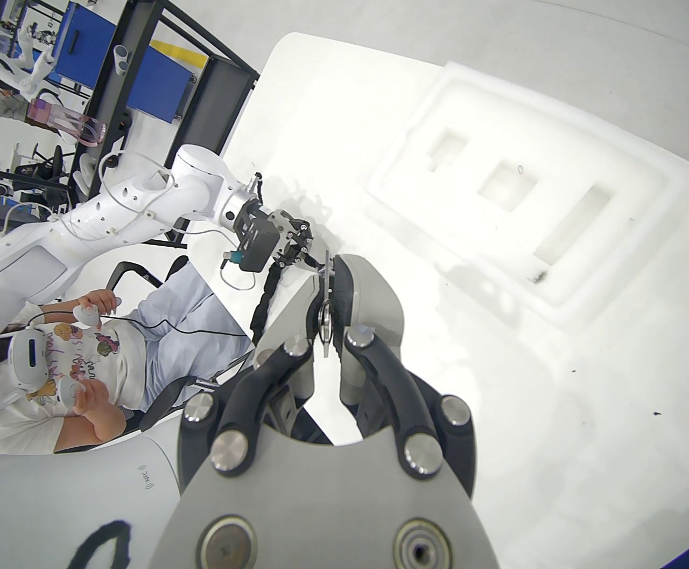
What distance is the foam tray located at (484, 103) from the camera at in cm?
31.7 cm
Pixel (414, 161) is how far from the camera in cm?
36.3 cm
How much larger is the depth of pixel (128, 168) than that of pixel (445, 109) in cm?
214.9 cm
how far away is the foam tray located at (484, 103) from pixel (251, 308)
Use cm.
54.5 cm
the depth at pixel (78, 336) in cm?
73.4 cm
